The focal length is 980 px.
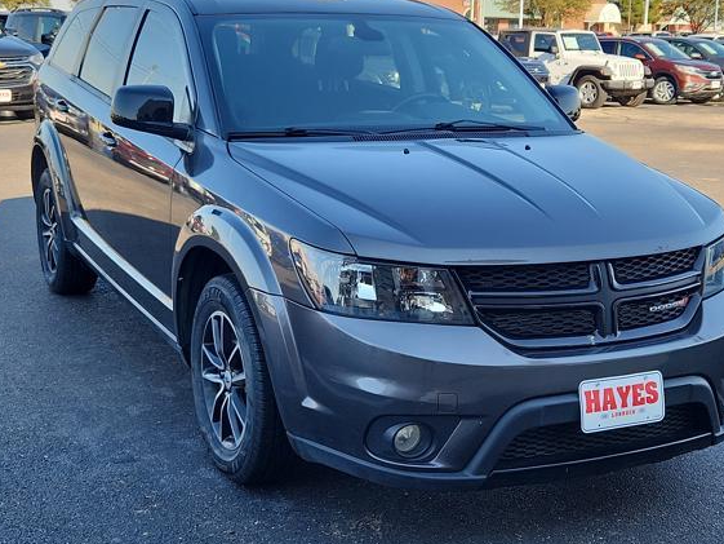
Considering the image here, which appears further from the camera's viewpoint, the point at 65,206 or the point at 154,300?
the point at 65,206

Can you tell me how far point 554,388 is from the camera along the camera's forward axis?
284 cm

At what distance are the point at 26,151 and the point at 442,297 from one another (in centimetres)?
1153

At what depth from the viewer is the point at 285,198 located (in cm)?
317

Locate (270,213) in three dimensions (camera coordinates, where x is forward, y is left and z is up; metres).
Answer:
(3.18, 0.30, 0.19)

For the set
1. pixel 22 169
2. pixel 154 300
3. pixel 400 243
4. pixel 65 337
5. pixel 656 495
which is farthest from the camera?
pixel 22 169

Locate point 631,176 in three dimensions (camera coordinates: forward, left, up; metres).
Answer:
(3.60, -0.99, 0.35)

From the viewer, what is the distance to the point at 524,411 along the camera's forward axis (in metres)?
2.83

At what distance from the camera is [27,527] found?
3280mm

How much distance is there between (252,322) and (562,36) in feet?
72.4

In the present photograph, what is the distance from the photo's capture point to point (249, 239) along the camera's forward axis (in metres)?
3.25

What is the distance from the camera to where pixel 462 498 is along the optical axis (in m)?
3.51

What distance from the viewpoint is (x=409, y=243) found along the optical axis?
9.49ft

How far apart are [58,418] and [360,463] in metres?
1.79

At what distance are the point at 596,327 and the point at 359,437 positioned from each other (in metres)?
0.78

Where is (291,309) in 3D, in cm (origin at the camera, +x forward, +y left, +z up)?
(302, 22, -11)

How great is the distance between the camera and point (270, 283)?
3112 millimetres

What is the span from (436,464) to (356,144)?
1349mm

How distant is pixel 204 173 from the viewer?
3.66 meters

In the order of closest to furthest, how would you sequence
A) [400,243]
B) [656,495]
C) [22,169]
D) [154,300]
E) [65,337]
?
[400,243] < [656,495] < [154,300] < [65,337] < [22,169]

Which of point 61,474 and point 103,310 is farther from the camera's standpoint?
point 103,310

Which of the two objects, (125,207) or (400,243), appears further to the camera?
(125,207)

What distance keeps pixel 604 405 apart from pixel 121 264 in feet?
8.46
